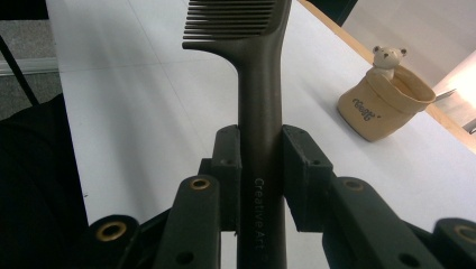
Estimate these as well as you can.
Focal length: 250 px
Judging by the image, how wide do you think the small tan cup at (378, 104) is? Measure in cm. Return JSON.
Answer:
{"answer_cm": 9.9}
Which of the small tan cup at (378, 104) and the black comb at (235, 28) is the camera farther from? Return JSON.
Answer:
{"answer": "small tan cup"}
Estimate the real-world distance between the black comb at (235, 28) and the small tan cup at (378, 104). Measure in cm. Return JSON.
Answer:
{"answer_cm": 25.5}
